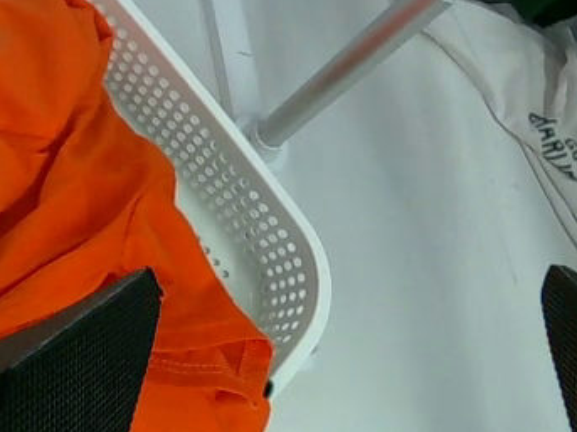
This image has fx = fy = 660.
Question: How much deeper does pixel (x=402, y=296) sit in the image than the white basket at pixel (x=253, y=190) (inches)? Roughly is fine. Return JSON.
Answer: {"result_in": 4}

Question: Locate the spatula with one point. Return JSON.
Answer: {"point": null}

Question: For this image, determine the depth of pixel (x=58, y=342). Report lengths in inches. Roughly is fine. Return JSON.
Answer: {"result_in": 4}

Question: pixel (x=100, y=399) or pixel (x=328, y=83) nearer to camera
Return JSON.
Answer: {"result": "pixel (x=100, y=399)"}

